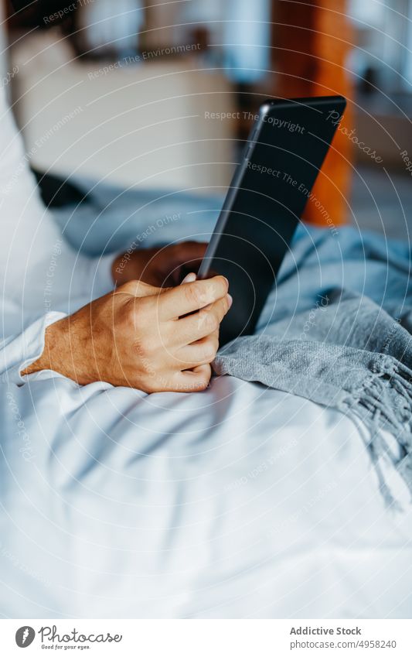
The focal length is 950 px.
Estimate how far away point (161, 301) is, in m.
0.693
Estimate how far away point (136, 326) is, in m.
0.701
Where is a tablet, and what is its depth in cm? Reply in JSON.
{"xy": [267, 203], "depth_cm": 78.9}
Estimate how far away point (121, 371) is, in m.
0.720
